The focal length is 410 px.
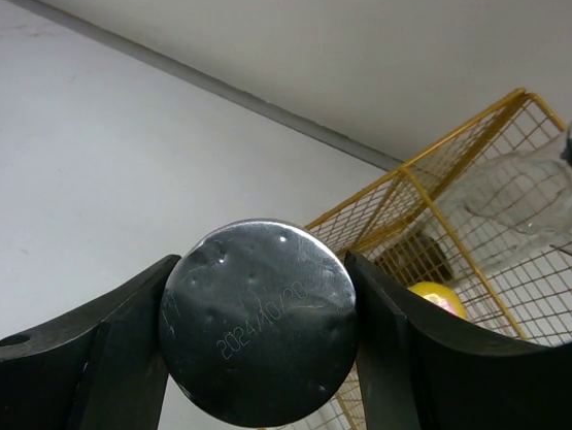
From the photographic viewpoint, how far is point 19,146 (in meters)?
0.46

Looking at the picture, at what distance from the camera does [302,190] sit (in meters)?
0.46

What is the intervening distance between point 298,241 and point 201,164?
373 mm

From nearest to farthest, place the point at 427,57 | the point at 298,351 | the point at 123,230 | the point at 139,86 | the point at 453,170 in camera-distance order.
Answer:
1. the point at 298,351
2. the point at 453,170
3. the point at 427,57
4. the point at 123,230
5. the point at 139,86

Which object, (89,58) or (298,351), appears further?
(89,58)

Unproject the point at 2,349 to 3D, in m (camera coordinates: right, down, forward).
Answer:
(-0.048, 0.023, 0.068)

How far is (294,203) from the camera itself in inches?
17.86

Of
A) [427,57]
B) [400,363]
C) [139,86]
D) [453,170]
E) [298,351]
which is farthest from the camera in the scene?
[139,86]

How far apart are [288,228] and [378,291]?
0.096 feet

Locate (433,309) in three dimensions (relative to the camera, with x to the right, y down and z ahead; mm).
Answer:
(34, 22, 93)

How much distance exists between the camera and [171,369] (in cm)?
10.8

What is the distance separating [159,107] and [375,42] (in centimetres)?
26.8

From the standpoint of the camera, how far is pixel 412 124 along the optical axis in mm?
435

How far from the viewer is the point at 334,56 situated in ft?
1.32

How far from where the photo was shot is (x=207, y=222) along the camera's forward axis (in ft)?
1.44

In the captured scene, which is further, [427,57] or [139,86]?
[139,86]

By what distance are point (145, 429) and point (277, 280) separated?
0.174 feet

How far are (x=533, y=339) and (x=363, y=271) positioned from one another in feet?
1.24

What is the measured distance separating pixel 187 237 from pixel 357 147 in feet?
0.74

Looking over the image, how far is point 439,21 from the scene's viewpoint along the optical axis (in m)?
0.32

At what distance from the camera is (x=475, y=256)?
238 millimetres

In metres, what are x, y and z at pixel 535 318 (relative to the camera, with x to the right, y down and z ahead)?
(0.249, 0.103, 0.408)

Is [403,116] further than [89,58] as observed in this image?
No
